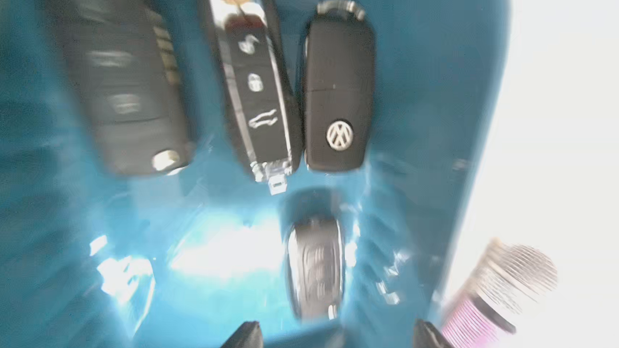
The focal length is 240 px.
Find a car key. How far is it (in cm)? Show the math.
Location: (339, 43)
Endpoints: (304, 84), (374, 85)
Apparent size = sqrt((374 - 304)^2 + (85 - 84)^2) = 70 px
True size ≈ 2.9 cm
Distance = focal length * true size / apparent size = 240 * 2.9 / 70 = 9.9 cm
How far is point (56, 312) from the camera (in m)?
0.10
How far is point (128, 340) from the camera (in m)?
0.13
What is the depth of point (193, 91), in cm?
10.2
